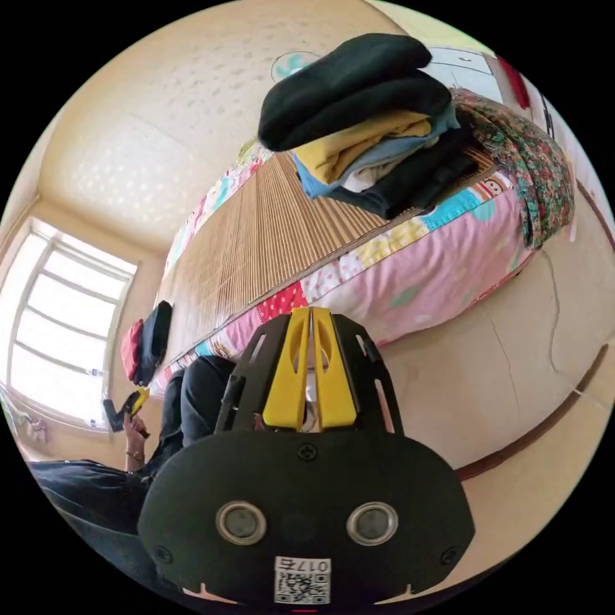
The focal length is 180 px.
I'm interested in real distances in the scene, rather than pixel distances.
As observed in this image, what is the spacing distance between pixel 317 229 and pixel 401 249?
198 mm

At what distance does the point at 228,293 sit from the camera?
1.704ft

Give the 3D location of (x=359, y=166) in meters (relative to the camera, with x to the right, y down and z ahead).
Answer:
(0.086, -0.240, 0.229)

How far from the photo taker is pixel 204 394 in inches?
15.64

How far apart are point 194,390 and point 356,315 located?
454 mm

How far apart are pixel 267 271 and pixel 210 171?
6.208 ft

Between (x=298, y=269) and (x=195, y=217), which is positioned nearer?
(x=298, y=269)

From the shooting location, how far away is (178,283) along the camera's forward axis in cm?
99.3

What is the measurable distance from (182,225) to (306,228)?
2.279m

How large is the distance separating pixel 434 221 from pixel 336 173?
7.36 inches

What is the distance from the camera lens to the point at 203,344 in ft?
1.713

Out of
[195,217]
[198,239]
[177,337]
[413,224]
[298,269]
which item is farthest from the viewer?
[195,217]

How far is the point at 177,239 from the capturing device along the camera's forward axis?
1.638m

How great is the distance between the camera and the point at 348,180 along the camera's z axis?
0.859ft

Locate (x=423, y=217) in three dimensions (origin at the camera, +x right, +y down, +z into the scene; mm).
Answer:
(208, -170, 251)

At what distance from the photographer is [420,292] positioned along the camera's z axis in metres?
0.330

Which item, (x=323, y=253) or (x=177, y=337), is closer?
(x=323, y=253)

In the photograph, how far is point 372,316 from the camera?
0.377 m

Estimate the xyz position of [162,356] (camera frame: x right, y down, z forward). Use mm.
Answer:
(-810, 240, 799)

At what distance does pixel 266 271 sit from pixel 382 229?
0.282m

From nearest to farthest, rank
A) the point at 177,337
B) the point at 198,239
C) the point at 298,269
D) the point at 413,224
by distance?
the point at 413,224 → the point at 298,269 → the point at 177,337 → the point at 198,239

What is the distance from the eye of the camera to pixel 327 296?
1.116 feet
